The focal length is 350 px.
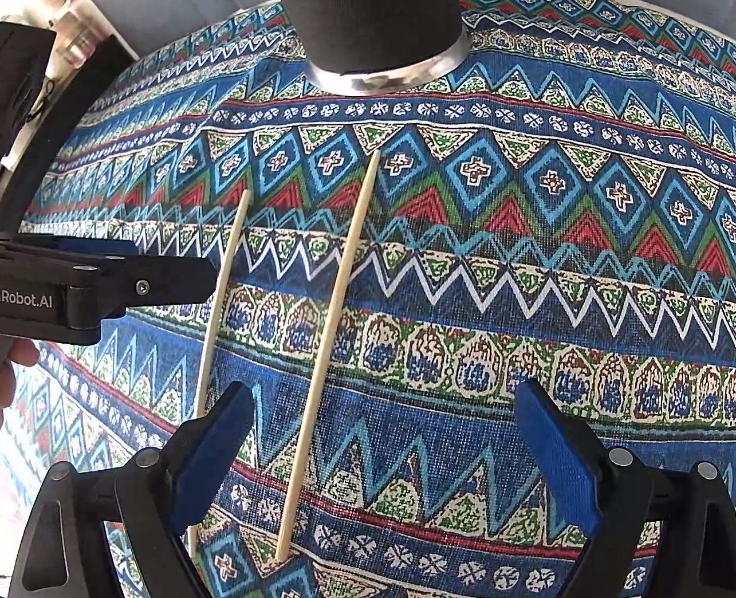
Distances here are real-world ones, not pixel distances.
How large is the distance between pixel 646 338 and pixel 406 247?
10.9cm

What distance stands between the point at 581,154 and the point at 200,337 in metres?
0.21

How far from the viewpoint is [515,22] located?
0.18m

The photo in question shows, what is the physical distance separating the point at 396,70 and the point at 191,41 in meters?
0.33

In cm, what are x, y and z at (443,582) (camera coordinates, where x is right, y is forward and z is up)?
(2.7, 10.1, -10.9)

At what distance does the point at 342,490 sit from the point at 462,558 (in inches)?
2.12

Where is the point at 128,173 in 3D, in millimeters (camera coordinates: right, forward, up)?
(-208, 239, 106)

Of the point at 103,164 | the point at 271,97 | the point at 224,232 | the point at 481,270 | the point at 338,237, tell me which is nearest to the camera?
the point at 481,270

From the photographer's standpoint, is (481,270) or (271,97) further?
(271,97)

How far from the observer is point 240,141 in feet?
0.67

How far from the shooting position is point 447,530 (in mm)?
108

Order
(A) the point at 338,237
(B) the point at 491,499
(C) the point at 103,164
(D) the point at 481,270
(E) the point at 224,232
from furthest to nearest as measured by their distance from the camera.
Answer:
(C) the point at 103,164 → (E) the point at 224,232 → (A) the point at 338,237 → (D) the point at 481,270 → (B) the point at 491,499

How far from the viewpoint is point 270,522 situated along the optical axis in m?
0.12

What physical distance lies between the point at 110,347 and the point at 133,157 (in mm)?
176

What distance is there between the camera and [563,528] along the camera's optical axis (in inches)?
3.76

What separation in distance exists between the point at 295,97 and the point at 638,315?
0.764 feet

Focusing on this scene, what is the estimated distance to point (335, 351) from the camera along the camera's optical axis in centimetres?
14.2

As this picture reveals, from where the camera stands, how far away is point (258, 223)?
0.17 metres

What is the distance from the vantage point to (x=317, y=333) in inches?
5.77

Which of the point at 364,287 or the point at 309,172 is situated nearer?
the point at 364,287

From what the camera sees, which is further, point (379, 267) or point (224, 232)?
point (224, 232)

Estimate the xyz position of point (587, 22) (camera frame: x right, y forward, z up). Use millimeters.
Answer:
(171, 170, 217)

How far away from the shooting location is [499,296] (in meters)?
0.13
